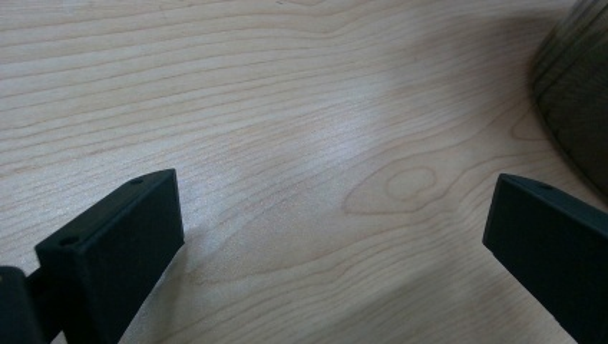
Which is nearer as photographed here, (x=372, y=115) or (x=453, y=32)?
(x=372, y=115)

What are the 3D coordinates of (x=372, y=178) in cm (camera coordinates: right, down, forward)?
(2.7, 0.2, 12.3)

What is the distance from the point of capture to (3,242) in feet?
0.299

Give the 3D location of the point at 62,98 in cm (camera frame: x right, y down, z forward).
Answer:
(-9.3, -2.9, 11.9)

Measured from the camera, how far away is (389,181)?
123 millimetres

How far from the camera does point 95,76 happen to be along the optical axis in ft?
0.415

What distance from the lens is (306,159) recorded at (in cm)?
12.2

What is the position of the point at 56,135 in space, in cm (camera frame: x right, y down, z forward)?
(-8.9, -1.3, 11.1)

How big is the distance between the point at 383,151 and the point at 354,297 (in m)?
0.061

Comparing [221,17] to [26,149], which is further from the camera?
[221,17]

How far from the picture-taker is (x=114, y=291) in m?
0.060

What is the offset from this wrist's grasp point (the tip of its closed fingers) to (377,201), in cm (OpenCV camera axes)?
(1.8, 0.4, 0.5)

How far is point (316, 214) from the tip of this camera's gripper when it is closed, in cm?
0.9

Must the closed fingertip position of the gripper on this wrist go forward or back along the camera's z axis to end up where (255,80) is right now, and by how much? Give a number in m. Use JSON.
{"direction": "forward", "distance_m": 0.026}

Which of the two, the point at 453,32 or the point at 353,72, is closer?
the point at 353,72

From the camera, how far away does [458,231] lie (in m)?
0.117

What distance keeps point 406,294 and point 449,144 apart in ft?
0.236

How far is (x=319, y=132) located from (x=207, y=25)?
82 mm

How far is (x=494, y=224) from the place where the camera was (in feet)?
0.288

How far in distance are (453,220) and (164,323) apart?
105 mm

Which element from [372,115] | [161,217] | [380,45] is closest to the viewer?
[161,217]

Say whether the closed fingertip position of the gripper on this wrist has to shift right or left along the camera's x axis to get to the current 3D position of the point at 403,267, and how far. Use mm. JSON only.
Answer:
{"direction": "right", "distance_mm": 24}

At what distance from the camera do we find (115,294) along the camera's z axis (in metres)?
0.060

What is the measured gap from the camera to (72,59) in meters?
0.129

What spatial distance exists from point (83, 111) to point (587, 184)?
21.5 cm

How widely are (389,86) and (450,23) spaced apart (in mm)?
81

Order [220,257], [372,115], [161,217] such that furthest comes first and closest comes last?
[372,115]
[220,257]
[161,217]
